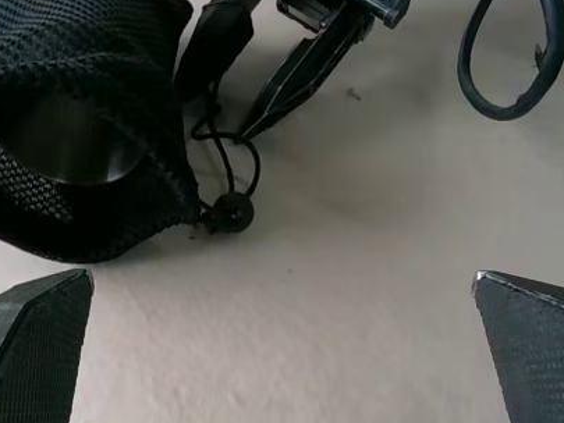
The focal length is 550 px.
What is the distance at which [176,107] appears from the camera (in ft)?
0.60

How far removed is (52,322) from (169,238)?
0.394 ft

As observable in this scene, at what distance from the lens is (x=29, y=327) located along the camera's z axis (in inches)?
2.71

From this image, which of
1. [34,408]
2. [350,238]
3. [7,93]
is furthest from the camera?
[350,238]

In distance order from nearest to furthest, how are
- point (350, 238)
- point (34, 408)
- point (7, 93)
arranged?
point (34, 408) < point (7, 93) < point (350, 238)

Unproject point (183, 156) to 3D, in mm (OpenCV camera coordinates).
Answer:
(-32, -18, 179)

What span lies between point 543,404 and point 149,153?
5.01 inches

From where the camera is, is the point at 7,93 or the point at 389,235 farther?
the point at 389,235

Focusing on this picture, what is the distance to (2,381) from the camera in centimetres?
6.1

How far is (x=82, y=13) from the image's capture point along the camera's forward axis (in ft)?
0.62

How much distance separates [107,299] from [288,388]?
66mm

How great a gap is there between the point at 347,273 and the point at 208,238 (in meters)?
0.05

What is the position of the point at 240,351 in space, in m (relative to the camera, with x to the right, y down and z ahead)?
(-0.013, 0.045, 0.174)

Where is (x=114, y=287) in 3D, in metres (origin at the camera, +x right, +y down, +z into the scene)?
(-0.056, 0.026, 0.180)

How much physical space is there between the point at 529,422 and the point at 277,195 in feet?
0.46

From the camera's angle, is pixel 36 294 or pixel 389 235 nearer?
pixel 36 294

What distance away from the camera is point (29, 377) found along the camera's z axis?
69mm

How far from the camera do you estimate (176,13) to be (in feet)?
0.74

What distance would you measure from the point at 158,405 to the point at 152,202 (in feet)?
0.24

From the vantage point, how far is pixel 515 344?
90 mm

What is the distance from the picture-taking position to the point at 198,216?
194 millimetres

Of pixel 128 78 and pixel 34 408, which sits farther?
pixel 128 78

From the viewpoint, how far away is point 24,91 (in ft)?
0.51
